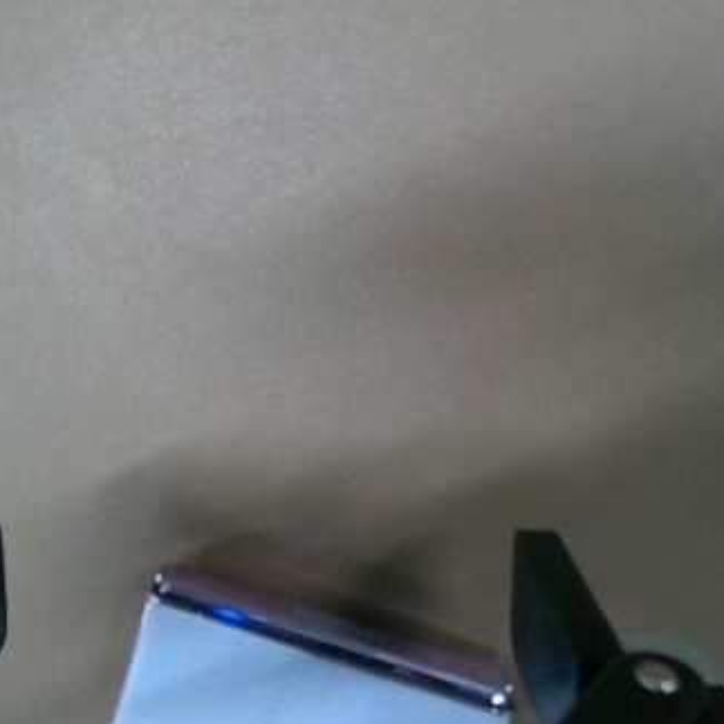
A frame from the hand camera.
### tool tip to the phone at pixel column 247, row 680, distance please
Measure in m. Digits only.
0.026

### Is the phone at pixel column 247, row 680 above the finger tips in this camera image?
no

